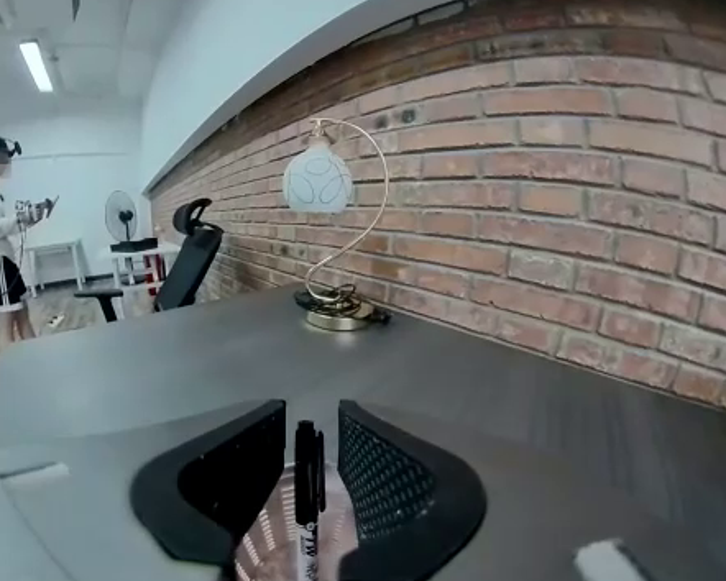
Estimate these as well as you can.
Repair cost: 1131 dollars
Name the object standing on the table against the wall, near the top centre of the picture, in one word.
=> Lamp
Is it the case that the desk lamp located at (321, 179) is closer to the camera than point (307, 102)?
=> Yes
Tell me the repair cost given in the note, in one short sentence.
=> The repair cost is 1131 dollars.
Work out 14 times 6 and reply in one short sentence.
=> 14 times 6 is 84.
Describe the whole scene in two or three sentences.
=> A gripper with black jaws is over a dark grey table beside a red brick wall, with a lamp with a patterned white shade standing near the wall. In the background are a black office chair, a fan, white tables and part of a person at the left edge. A ceiling light is on in the white-walled room.
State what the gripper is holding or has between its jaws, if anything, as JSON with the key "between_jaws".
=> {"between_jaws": "black marker pen"}
